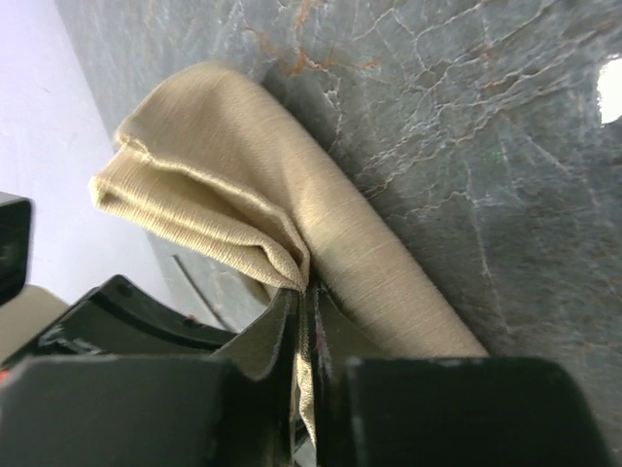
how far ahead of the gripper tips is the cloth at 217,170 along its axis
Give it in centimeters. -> 2.7 cm
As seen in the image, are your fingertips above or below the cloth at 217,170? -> below
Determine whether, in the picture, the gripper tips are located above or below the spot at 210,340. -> above
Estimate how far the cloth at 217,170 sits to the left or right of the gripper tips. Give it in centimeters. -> 3.1 cm left
